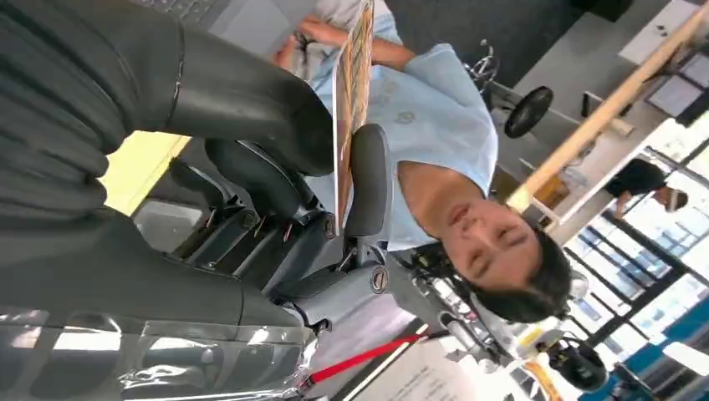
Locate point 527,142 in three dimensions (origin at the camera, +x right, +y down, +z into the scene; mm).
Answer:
(1228, -431, 2560)

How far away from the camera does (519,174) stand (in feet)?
8.332

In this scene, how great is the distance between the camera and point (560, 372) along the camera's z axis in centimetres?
168.6

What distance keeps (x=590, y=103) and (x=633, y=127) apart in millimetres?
425

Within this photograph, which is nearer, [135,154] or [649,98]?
[135,154]

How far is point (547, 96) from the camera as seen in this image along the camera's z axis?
1.914 metres

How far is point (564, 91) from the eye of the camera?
2.721 m

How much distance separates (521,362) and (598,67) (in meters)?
2.220

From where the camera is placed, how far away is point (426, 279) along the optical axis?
2101mm

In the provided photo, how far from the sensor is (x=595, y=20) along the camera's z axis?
269.4 cm

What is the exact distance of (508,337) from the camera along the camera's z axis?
5.609 ft

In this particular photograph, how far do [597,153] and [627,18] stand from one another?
1.048 meters

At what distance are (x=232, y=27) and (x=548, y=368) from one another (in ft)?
6.248

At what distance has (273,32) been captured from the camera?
550 millimetres

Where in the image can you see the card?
(350, 100)

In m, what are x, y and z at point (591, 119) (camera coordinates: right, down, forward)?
(1.462, -0.520, 2.219)

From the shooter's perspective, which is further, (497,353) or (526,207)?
(526,207)

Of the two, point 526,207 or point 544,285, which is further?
point 526,207
